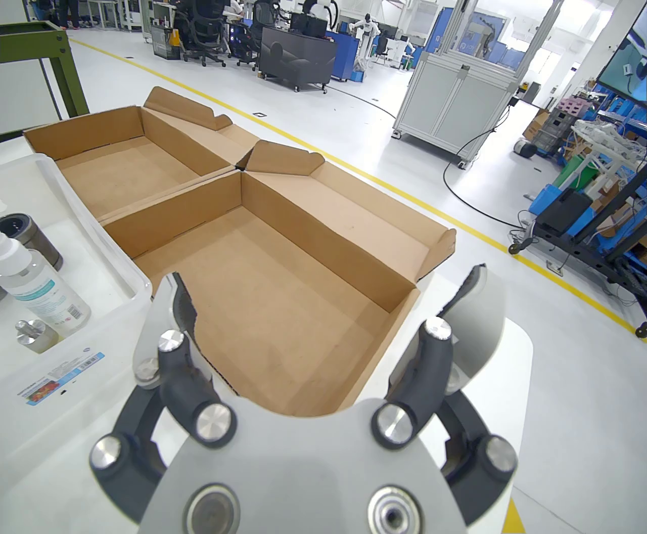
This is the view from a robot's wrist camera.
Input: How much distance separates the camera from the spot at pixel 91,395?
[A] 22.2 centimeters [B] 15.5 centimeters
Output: A
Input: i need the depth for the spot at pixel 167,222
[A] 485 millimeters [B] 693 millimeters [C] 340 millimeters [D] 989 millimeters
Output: C
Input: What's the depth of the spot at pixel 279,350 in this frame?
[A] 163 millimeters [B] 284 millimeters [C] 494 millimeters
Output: B
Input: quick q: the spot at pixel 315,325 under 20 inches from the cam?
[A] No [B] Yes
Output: B
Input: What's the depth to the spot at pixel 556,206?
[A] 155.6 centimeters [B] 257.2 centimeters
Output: A
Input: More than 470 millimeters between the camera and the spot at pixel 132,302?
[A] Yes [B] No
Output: B
